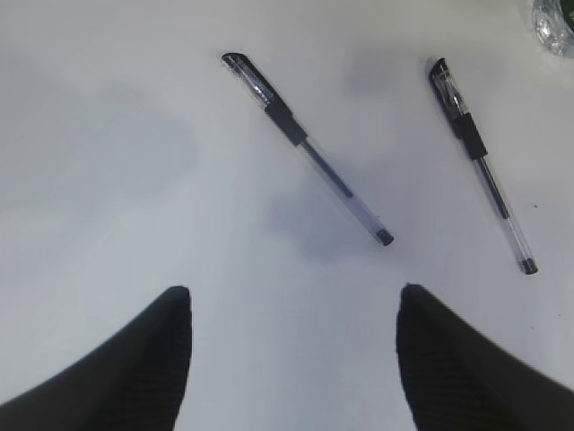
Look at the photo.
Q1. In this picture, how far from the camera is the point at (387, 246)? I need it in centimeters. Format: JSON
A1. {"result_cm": 27.7}

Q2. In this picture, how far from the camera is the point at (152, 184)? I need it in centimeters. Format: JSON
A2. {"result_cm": 25.4}

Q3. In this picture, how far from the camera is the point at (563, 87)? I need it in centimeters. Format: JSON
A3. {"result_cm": 30.7}

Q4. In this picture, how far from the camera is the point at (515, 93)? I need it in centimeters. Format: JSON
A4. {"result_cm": 29.9}

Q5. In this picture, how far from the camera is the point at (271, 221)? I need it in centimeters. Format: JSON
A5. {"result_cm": 26.5}

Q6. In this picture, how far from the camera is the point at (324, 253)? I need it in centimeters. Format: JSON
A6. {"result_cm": 27.0}

